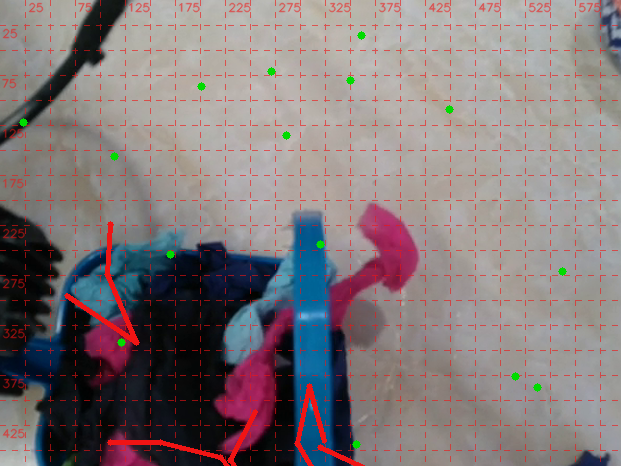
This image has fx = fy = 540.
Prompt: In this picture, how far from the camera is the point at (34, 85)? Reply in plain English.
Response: Approximately 28.9 cm.

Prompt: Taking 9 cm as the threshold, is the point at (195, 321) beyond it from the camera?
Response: Yep

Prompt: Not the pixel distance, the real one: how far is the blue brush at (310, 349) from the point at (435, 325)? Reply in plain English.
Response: It comes to 15.7 cm.

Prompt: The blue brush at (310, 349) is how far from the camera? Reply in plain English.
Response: Looks like 11.3 cm.

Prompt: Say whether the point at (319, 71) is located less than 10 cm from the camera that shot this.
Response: Nope

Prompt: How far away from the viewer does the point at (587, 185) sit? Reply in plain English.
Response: It's 29.0 cm away.

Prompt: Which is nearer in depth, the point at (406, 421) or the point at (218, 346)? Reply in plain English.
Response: The point at (218, 346).

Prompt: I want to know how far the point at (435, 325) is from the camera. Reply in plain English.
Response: Close to 25.6 cm.

